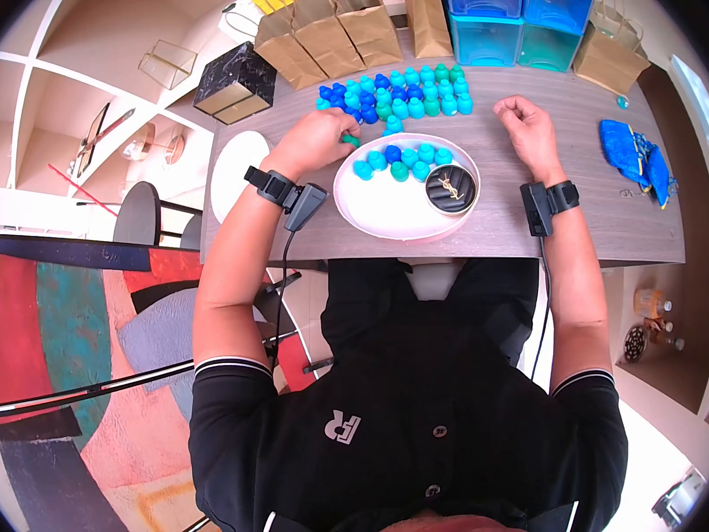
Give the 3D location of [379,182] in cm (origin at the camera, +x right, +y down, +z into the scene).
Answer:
(4.1, -13.3, 42.0)

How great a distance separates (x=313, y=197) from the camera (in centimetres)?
34.2

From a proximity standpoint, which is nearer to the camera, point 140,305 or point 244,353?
point 244,353

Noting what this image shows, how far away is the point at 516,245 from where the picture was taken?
0.348 meters

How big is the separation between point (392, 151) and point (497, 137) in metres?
0.177

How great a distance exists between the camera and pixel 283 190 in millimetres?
325

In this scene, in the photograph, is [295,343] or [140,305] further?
[295,343]

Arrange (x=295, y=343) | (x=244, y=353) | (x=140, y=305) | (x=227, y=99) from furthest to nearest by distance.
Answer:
(x=295, y=343) > (x=140, y=305) > (x=227, y=99) > (x=244, y=353)

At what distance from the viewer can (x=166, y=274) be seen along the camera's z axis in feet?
2.266

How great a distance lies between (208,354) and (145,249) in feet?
2.121

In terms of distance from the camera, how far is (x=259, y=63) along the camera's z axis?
438 millimetres

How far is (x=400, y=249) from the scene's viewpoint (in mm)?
401

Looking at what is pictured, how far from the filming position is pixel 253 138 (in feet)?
1.528

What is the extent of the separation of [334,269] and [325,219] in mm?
195

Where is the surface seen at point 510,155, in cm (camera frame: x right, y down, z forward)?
(24.7, -17.6, 35.4)

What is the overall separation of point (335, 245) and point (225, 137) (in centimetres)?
40.2

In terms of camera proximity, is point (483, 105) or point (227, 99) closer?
point (483, 105)

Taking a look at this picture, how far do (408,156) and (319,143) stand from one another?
0.129 m

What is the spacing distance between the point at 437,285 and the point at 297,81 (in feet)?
1.769

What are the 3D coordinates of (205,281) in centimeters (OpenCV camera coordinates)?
(-19.2, 1.9, 31.6)

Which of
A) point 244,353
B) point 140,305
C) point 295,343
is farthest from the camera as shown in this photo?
point 295,343

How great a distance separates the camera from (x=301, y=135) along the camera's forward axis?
0.323 meters

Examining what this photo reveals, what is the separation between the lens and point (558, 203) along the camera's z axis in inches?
10.91
